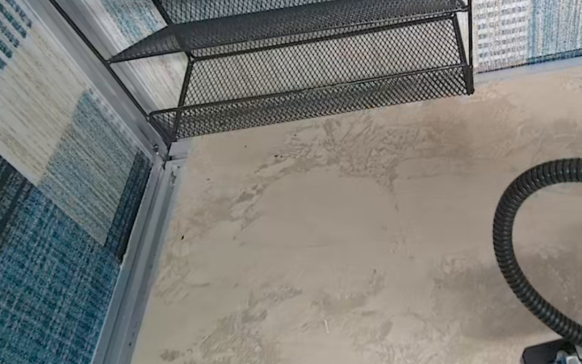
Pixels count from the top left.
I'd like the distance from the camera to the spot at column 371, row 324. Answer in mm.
Maybe 450mm.
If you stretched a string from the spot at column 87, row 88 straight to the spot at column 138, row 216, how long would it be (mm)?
approx 157mm
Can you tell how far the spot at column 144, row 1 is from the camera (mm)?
570mm.
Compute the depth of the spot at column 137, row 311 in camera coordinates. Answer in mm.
Somewhere near 553mm.
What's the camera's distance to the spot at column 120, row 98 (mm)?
Somewhere near 669mm.
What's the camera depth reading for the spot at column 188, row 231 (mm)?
Around 584mm.
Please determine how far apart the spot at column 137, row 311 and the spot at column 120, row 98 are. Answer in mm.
Approximately 254mm.
